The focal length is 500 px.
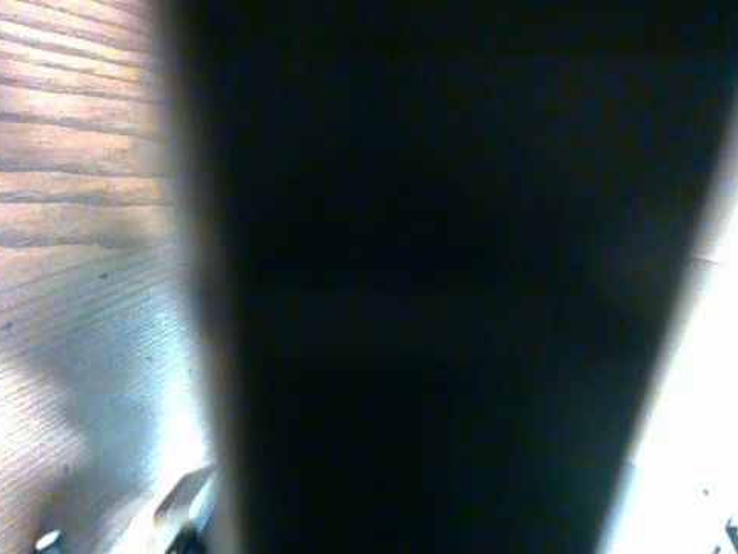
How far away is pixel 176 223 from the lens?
0.274 meters

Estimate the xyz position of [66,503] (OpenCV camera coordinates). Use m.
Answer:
(-0.154, 0.116, 0.254)

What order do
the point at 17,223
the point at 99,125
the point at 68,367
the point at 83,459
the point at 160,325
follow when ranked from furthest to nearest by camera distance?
the point at 160,325 → the point at 83,459 → the point at 68,367 → the point at 99,125 → the point at 17,223

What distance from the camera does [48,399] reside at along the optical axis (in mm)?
222

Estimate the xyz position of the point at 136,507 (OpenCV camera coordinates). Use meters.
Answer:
(-0.148, 0.146, 0.317)

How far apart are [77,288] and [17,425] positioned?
0.202 ft

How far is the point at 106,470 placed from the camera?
278 millimetres

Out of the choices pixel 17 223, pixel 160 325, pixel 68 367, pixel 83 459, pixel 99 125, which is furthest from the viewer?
pixel 160 325

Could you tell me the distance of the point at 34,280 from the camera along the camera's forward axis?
0.199 metres

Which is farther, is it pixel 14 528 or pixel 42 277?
pixel 14 528

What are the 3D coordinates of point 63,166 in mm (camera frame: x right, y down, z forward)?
(-120, -43, 196)

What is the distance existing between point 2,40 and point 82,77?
0.105ft

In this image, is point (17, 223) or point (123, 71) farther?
point (123, 71)

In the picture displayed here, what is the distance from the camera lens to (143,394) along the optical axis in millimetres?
291

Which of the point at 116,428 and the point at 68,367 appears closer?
the point at 68,367

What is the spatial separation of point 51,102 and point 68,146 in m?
0.018

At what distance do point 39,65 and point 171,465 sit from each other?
265 millimetres

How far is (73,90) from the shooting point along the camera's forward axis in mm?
190

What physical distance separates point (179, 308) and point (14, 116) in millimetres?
148

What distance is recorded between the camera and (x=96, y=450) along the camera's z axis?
0.263m

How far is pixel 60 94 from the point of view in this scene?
0.611ft

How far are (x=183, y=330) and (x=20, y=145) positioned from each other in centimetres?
15.8

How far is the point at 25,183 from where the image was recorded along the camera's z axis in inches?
7.20
